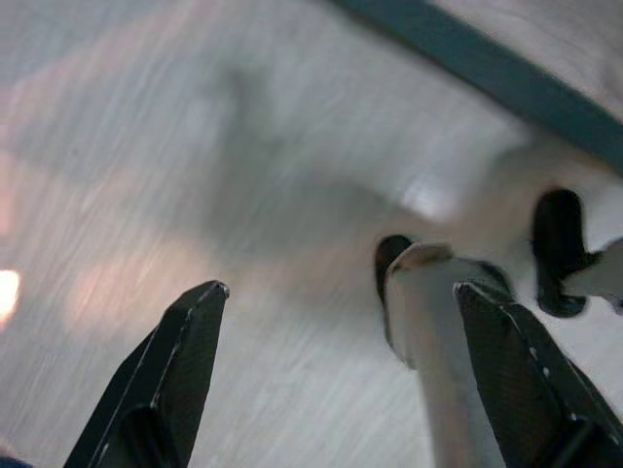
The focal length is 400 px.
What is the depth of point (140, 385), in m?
0.07
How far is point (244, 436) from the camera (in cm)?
70.7
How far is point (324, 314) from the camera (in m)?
0.66
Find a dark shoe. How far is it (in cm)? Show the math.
Location: (563, 233)
Endpoints: (557, 189), (570, 316)
Apparent size = √((570 − 557)² + (316 − 189)²) = 128 px
Actual size ≈ 19.6 cm
Distance = focal length × actual size ÷ apparent size = 400 × 19.6 ÷ 128 = 61.3 cm
